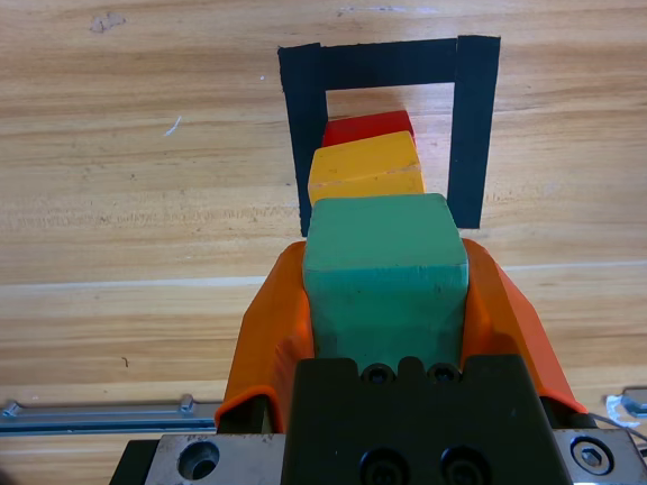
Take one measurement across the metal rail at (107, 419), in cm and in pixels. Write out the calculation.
Actual size ≈ 2.2 cm
Edge pixels: (107, 403), (108, 434)
Size in pixels = √((108 - 107)² + (434 - 403)²) = 31 px
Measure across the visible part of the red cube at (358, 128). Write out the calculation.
Actual size ≈ 4.1 cm
Edge pixels: (324, 132), (411, 124)
Size in pixels = √((411 - 324)² + (132 - 124)²) = 87 px
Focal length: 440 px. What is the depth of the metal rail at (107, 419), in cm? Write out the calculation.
Depth = focal length × actual size / size in pixels = 440 × 2.2 / 31 = 31.2 cm
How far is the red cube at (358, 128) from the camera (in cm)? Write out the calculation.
Depth = focal length × actual size / size in pixels = 440 × 4.1 / 87 = 20.7 cm
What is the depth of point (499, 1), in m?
0.193
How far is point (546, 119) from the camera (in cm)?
22.0
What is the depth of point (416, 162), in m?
0.153
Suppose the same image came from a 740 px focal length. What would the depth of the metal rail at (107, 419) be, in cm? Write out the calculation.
Depth = focal length × actual size / size in pixels = 740 × 2.2 / 31 = 52.5 cm
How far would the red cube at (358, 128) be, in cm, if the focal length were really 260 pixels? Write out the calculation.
Depth = focal length × actual size / size in pixels = 260 × 4.1 / 87 = 12.3 cm
